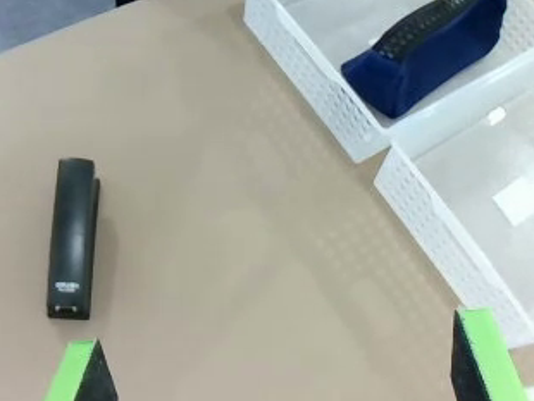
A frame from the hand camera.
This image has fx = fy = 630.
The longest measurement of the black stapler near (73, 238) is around 11.8 centimeters.
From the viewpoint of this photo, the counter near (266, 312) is 48.7 centimeters away.
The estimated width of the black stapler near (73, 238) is 3.3 centimeters.
